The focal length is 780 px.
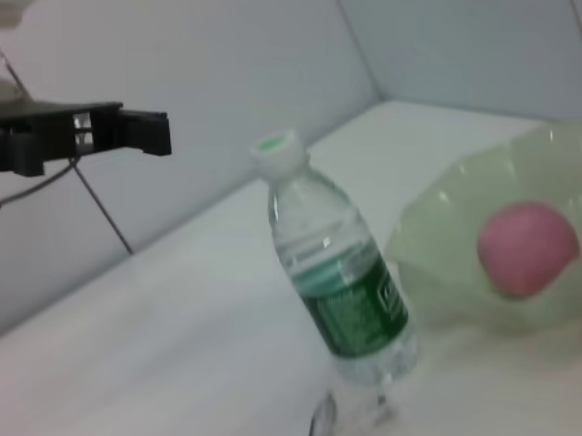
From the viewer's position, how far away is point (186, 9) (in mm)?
902

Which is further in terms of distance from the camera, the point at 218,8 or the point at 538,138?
the point at 218,8

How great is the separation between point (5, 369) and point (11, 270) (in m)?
0.125

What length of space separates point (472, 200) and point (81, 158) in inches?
18.70

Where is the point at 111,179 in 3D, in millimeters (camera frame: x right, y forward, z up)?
(-204, 911, 44)

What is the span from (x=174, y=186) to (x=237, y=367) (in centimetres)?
37.5

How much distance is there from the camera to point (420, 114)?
2.999 ft

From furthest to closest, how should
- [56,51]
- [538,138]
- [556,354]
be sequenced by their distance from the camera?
[56,51]
[538,138]
[556,354]

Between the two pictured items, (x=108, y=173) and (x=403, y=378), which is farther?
(x=108, y=173)

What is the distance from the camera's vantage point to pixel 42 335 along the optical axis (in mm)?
840

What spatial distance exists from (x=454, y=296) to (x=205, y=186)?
0.527 meters

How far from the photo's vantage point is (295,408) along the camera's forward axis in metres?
0.539

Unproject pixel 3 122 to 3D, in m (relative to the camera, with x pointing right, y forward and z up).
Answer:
(-0.152, 0.432, 0.051)

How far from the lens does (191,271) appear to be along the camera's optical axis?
813 millimetres

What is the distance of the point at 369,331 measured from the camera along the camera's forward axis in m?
0.500

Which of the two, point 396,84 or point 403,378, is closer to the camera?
point 403,378

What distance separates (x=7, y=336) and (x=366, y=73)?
530mm

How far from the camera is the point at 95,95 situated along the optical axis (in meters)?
0.882

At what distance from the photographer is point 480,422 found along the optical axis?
449 millimetres

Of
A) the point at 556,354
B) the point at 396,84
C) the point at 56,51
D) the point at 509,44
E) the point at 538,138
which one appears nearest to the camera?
the point at 556,354

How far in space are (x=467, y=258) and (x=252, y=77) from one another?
1.534ft

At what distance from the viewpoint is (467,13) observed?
755 mm

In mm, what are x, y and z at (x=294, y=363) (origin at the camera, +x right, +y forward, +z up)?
(3, 587, -108)
